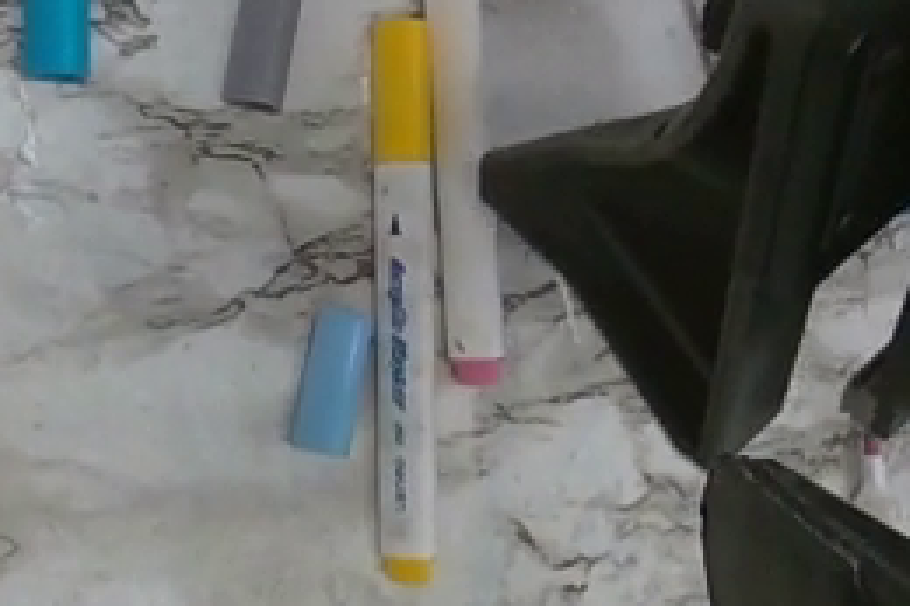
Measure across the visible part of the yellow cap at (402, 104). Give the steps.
Physical span: about 3.1 cm
Opposite edges: (399, 18), (404, 162)
Span in pixels = sqrt((404 - 399)^2 + (162 - 18)^2) = 144 px
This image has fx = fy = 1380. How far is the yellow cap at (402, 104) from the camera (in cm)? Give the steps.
Distance from the camera = focal length * physical span / span in pixels = 1380 * 3.1 / 144 = 29.7 cm
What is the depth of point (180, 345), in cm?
28.1
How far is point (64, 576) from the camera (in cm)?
27.3
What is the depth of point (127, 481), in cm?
27.8
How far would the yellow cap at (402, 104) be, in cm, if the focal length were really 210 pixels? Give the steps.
Distance from the camera = focal length * physical span / span in pixels = 210 * 3.1 / 144 = 4.5 cm
